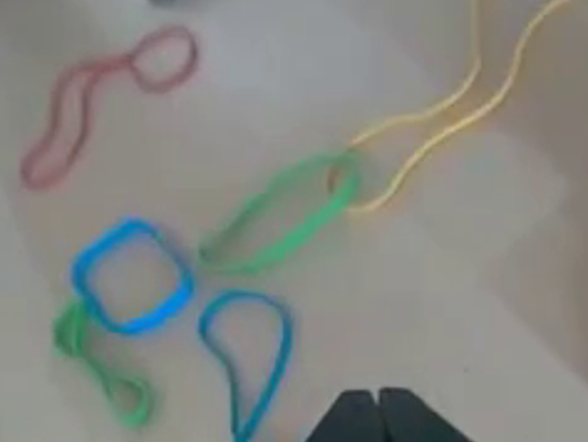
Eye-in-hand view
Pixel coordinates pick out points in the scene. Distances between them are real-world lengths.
How far do you reckon the point at [249, 398] is from the point at [231, 199]?
94 mm.

How far do you reckon the point at [244, 13] is from the point at [584, 93]?
185 mm.

How far do you reckon the point at [197, 341] is from the point at [455, 199]?
114 mm.

